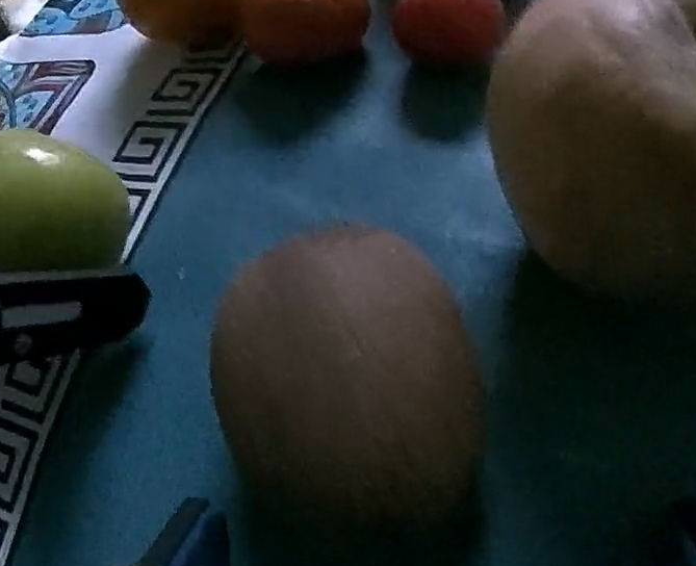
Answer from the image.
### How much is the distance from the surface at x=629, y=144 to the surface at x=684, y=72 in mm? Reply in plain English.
I get 14 mm.

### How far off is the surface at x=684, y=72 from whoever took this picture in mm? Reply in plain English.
I'd estimate 79 mm.

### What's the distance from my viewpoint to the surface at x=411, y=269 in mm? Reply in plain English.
Roughly 109 mm from the viewpoint.

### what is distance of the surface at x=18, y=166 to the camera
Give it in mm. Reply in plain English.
131 mm or so.

